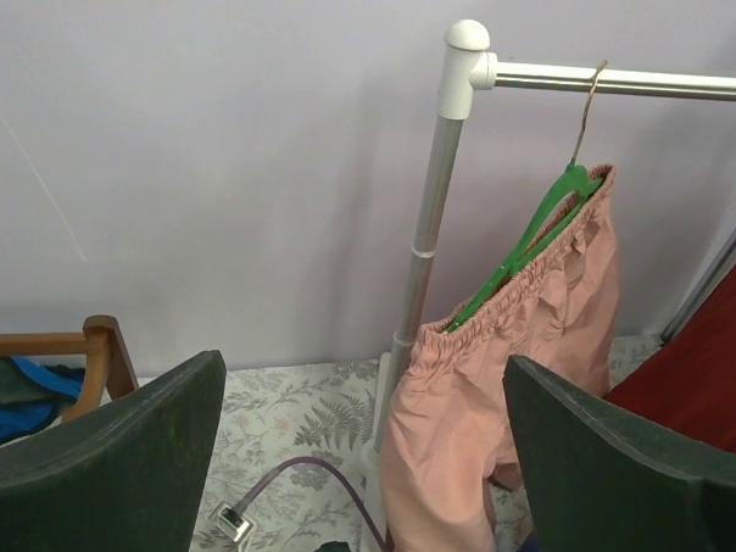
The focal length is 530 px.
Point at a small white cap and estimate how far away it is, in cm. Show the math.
Position in the image: (467, 37)
Endpoints: (446, 35), (488, 35)
Span in pixels = 488 - 446 = 42 px
Physical span ≈ 2.8 cm
Depth = focal length * physical span / span in pixels = 530 * 2.8 / 42 = 35.3 cm
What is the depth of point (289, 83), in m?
0.54
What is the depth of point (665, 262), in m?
0.87
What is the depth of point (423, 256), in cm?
47.2
